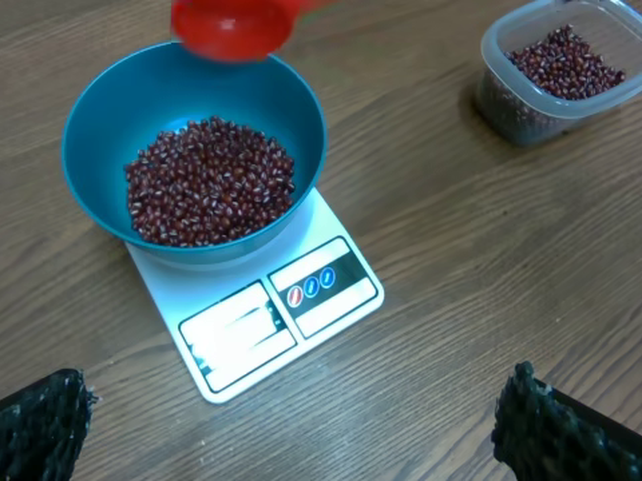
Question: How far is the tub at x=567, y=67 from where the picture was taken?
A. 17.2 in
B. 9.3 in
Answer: A

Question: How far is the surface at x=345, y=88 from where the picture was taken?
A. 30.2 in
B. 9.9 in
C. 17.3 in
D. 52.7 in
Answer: C

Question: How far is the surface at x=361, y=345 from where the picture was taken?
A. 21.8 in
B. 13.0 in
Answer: B

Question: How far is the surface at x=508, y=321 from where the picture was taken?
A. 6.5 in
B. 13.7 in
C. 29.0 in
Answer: B

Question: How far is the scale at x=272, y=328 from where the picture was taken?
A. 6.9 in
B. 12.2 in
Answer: B

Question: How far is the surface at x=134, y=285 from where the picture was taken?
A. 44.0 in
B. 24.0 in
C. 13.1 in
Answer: C

